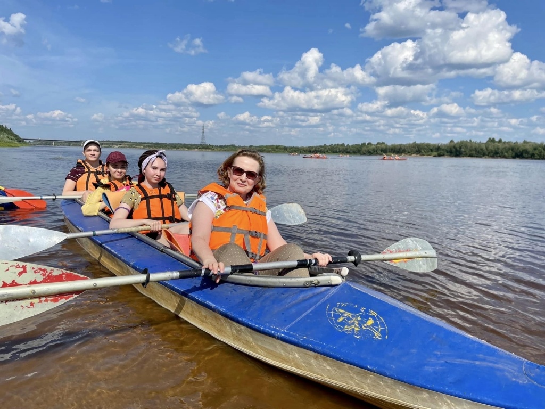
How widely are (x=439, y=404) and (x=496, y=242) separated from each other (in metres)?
6.93

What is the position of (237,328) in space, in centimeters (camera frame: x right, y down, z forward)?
(-28, 98, 283)

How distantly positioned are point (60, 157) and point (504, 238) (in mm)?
44851

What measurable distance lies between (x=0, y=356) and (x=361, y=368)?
296 cm

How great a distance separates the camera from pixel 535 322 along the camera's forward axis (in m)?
4.09

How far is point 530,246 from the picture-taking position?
7441 millimetres

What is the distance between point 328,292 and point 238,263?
0.82 metres

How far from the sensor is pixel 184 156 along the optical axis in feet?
209

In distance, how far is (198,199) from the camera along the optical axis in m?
3.33

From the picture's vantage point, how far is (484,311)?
4352mm

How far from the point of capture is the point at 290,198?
1348 centimetres

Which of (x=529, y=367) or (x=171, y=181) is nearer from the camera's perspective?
(x=529, y=367)

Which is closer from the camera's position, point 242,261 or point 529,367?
point 529,367

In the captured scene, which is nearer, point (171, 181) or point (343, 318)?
point (343, 318)

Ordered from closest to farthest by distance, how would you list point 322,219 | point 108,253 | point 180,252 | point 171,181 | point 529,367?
point 529,367 → point 180,252 → point 108,253 → point 322,219 → point 171,181

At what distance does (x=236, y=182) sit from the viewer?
3416 millimetres

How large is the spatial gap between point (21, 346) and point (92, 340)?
589mm

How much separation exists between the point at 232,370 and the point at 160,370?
58 centimetres

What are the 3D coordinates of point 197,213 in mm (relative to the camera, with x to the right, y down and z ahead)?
(-682, 85, 3250)

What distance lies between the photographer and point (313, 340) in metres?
2.36

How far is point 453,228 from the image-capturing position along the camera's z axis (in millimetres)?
9016

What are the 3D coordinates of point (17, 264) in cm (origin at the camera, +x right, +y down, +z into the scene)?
(-242, 57, 338)

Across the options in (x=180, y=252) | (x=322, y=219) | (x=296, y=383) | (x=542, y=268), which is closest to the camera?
(x=296, y=383)
